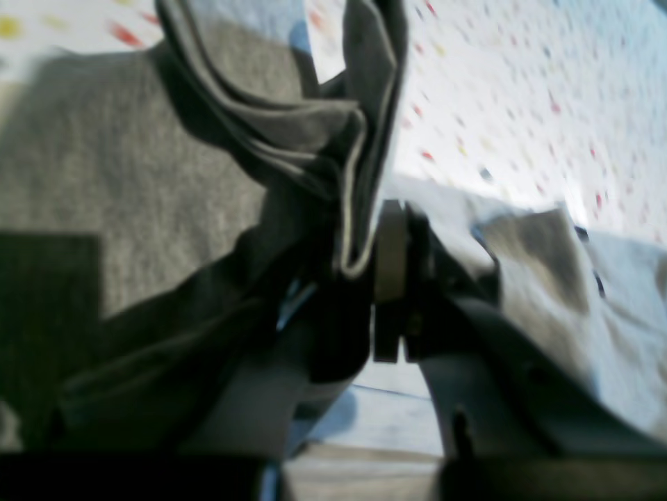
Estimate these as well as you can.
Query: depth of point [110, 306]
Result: about 145 mm
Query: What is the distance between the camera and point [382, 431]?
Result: about 176 mm
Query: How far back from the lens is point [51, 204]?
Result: about 148 mm
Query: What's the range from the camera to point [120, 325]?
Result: about 145 mm
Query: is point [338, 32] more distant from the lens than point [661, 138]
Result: no
